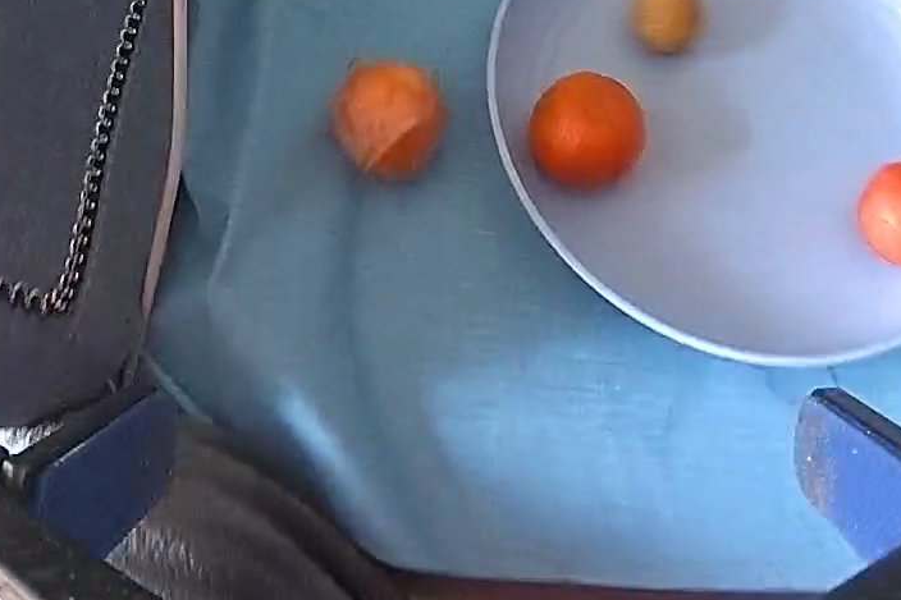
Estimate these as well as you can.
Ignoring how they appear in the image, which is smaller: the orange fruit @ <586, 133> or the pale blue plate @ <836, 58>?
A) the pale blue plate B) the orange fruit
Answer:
B)
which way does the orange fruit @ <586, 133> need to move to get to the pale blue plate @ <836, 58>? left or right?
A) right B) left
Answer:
A)
